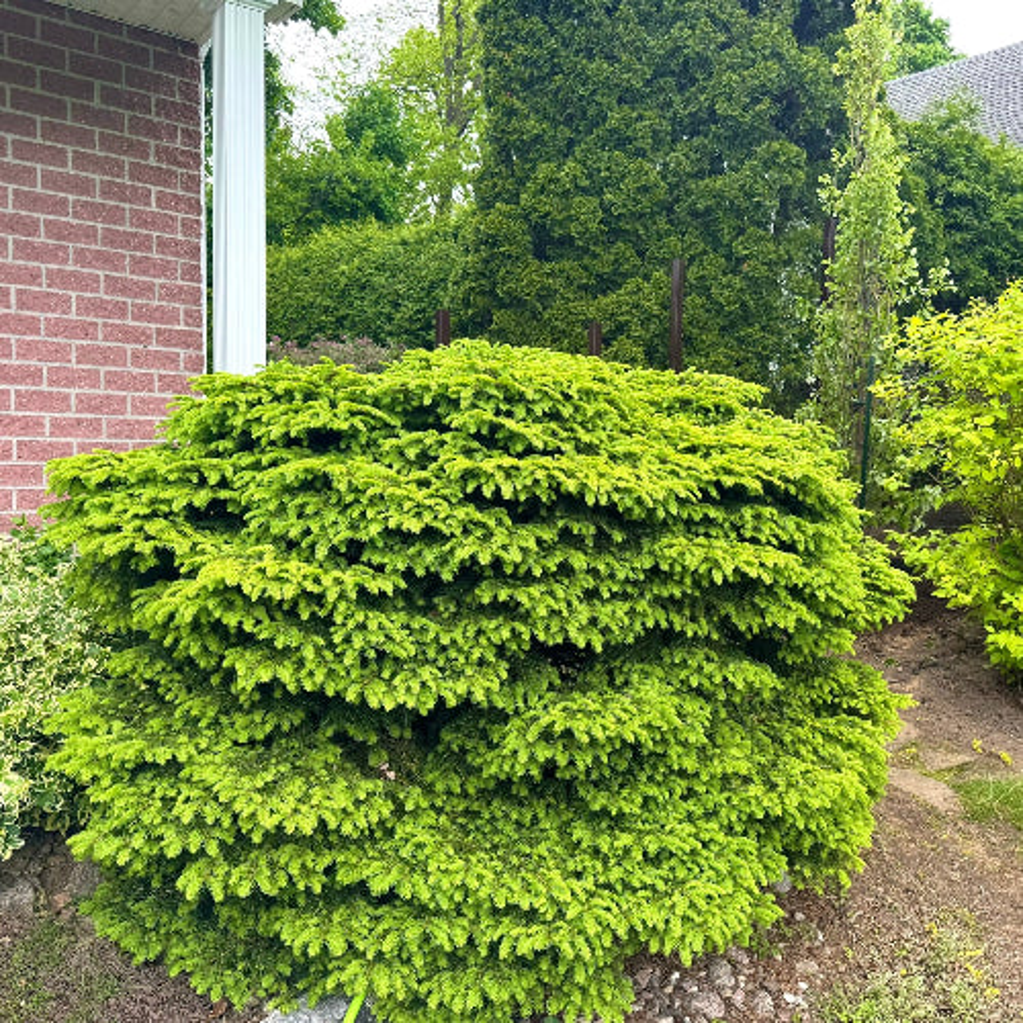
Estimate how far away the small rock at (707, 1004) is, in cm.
255.5
